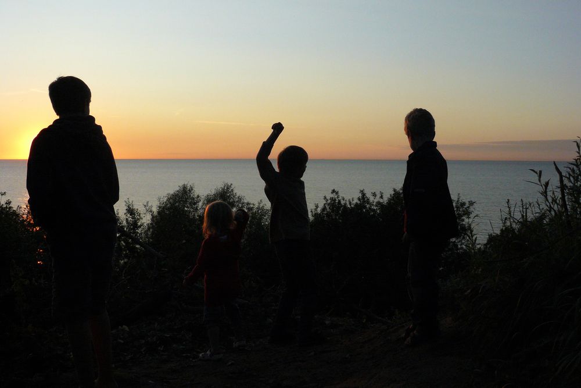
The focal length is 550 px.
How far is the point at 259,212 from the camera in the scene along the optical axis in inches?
1030

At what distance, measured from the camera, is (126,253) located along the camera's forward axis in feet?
27.2

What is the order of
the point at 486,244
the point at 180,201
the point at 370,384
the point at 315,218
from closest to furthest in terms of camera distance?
the point at 370,384 → the point at 486,244 → the point at 315,218 → the point at 180,201

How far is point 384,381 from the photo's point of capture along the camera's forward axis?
4113mm

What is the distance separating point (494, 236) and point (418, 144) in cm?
104

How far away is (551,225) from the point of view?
450 cm

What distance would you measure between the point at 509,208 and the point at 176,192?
30402mm

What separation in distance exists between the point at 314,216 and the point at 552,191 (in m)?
7.82

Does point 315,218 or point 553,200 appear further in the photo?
point 315,218

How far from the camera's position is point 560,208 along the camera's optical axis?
4.43m

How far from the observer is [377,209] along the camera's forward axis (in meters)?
12.1

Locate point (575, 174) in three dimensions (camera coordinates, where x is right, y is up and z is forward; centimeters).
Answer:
(224, 16, 432)

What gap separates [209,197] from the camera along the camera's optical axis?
1265 inches

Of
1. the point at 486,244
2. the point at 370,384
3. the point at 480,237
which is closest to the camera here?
the point at 370,384

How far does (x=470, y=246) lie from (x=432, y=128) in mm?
1126

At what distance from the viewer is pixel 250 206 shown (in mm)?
29984

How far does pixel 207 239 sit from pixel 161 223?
621 cm

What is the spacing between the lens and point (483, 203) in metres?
54.9

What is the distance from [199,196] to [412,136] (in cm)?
2963

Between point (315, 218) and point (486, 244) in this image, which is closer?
point (486, 244)

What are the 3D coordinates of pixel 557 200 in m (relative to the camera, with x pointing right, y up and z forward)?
(2.17, -0.05, 4.47)

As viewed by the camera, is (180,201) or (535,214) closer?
(535,214)

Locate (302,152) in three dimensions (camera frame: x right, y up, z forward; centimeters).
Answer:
(12, 41, 548)
